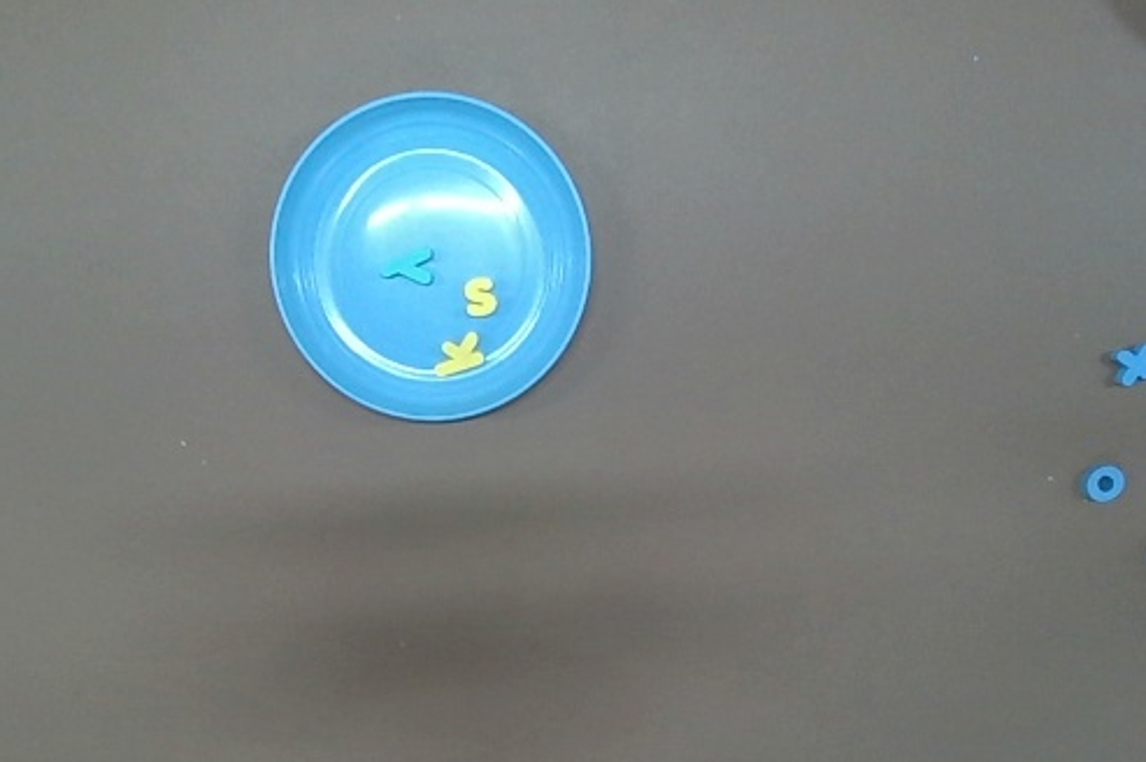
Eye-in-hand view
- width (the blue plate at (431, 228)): 20 cm.
